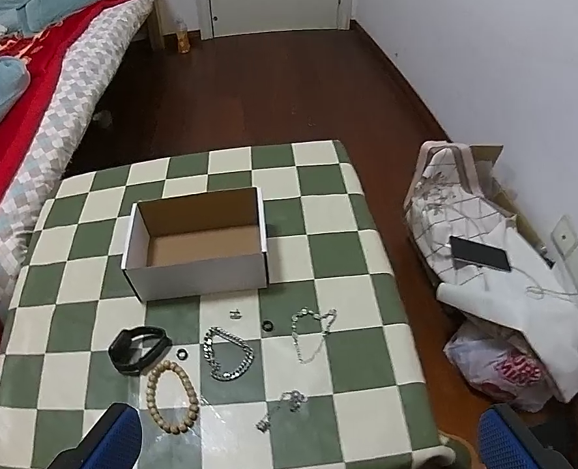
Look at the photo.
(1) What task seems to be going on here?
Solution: The gripper seems to be about to put the jewelry into the open box.
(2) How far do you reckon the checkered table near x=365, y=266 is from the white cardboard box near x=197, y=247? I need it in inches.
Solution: Approximately 9.4 inches
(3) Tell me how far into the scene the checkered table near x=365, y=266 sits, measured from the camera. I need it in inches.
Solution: Approximately 21.3 inches
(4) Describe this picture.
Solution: An open box and several pieces of jewelry sit on a green-and-cream checkered table in a room with a dark floor, with the edge of a bed on the left and a phone lying on a white cloth on the right.
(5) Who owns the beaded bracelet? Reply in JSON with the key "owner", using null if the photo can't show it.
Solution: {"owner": null}
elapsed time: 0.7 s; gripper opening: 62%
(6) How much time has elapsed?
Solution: The elapsed time is 0.7 s.
